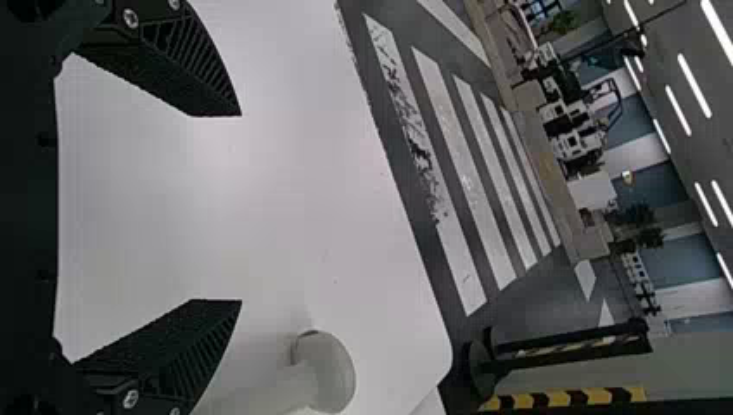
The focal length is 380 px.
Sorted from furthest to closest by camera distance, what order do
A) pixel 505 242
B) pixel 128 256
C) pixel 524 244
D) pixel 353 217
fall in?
pixel 524 244 → pixel 505 242 → pixel 353 217 → pixel 128 256

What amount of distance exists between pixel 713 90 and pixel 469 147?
5258mm

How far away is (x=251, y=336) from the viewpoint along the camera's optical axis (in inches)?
12.97

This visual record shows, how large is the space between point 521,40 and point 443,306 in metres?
9.81

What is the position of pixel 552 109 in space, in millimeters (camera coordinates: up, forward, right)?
(2137, 8304, 3997)

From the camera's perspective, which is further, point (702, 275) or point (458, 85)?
point (702, 275)

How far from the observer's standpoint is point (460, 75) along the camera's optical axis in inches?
174.56

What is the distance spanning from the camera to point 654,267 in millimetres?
12342

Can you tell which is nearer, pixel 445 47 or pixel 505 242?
pixel 505 242

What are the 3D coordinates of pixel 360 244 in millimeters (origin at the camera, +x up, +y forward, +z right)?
(-52, 500, -16)

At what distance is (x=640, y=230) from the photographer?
41.174ft

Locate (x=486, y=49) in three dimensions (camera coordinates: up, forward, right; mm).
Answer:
(2638, 6293, 1922)

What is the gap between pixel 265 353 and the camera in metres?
0.33

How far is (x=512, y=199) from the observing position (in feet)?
14.12

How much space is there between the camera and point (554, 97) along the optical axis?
26.973ft

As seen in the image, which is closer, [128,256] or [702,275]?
[128,256]

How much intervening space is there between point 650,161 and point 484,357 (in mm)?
13461

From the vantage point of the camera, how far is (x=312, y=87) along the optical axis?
53.9 centimetres

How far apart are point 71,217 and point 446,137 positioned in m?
3.17

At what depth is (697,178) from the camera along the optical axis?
9.77 meters

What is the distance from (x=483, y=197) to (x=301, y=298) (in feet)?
10.64

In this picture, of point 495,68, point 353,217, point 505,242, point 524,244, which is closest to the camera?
point 353,217

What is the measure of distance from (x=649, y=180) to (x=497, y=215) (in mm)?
11944
